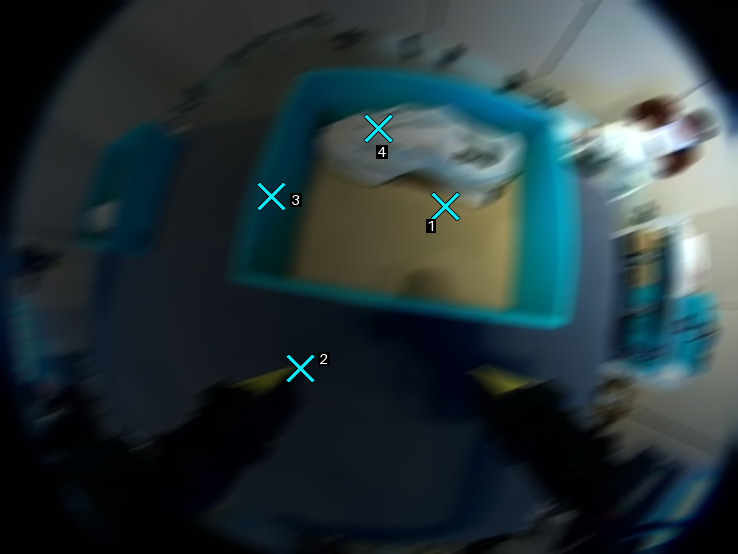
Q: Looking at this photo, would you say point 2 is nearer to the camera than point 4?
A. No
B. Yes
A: A. No
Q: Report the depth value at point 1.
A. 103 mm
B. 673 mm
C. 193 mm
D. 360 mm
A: D. 360 mm
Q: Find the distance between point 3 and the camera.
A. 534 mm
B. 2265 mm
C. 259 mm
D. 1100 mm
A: C. 259 mm
